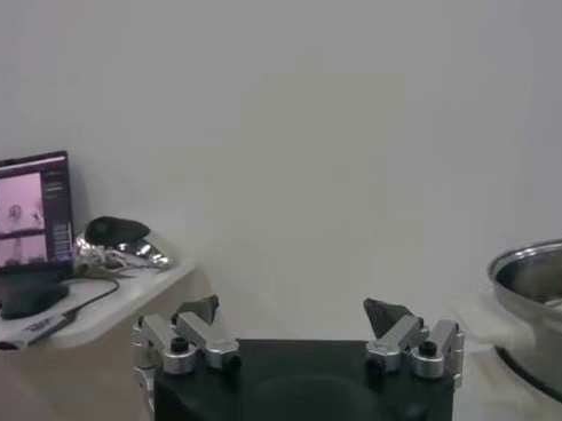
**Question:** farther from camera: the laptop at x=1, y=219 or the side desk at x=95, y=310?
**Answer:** My answer is the laptop.

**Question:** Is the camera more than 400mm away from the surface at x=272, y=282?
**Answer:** yes

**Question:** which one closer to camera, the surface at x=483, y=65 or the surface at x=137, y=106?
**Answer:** It looks like the surface at x=483, y=65 is nearer.

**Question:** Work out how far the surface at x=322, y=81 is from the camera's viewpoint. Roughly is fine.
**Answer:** The depth is 711mm.

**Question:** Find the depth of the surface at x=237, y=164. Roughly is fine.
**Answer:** Close to 747mm.

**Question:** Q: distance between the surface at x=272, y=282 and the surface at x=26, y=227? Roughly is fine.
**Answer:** They're about 544mm apart.

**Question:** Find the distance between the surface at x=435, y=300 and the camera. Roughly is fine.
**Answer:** Maybe 696mm.

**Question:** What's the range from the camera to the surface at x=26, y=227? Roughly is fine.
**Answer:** 800mm from the camera.

